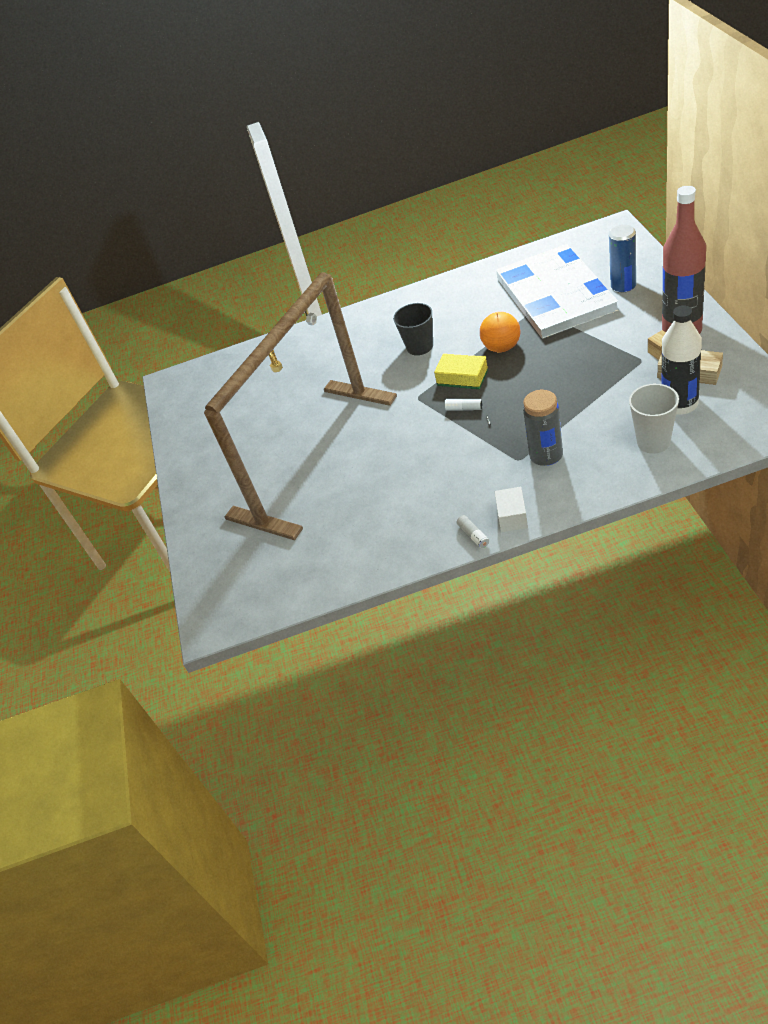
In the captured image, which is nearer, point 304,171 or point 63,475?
point 63,475

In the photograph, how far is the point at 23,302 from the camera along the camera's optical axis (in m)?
4.013

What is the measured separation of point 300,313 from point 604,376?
0.598 metres

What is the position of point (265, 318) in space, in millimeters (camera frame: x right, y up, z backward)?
(-484, 790, -3795)

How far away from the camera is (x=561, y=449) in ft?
5.425

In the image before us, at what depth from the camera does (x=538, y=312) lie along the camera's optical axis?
1.926m

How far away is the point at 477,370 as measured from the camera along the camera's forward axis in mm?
1825

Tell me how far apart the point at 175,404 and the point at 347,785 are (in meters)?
1.042

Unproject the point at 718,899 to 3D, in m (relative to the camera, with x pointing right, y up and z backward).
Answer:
(0.715, -0.828, -1.986)

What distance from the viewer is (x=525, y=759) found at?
2.289m

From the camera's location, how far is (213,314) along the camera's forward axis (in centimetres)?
389.5

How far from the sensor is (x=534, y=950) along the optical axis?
199.5 centimetres

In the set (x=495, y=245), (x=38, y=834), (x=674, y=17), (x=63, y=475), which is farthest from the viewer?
(x=495, y=245)

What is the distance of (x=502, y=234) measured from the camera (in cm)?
383.9

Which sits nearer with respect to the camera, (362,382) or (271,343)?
(271,343)

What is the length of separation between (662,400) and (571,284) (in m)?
0.461

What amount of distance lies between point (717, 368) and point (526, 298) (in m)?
0.451
